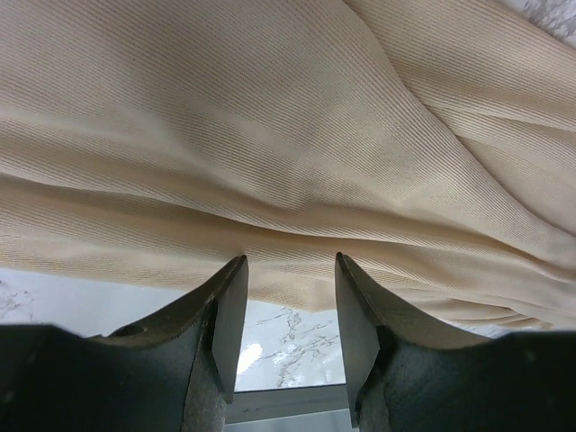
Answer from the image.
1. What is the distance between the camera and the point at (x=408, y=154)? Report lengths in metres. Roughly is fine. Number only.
0.15
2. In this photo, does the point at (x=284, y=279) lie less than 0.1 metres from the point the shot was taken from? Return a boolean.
false
